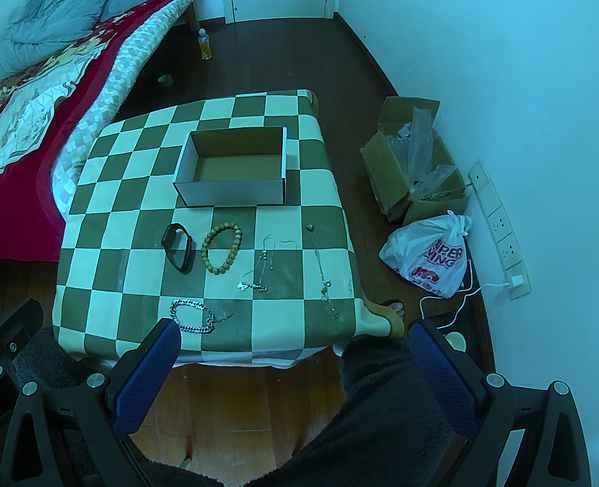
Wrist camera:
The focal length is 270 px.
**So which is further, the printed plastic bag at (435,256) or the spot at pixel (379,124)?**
The spot at pixel (379,124) is further.

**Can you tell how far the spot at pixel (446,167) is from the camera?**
It's 31.0 inches away.

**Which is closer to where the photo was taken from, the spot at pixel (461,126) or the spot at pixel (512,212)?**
The spot at pixel (512,212).

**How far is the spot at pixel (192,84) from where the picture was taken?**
Roughly 51.4 inches from the viewpoint.

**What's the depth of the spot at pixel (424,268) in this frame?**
Its depth is about 29.8 inches.

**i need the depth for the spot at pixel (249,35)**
The depth is 63.3 inches.

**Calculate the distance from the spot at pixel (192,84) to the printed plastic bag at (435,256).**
Straight line: 59.0 inches.

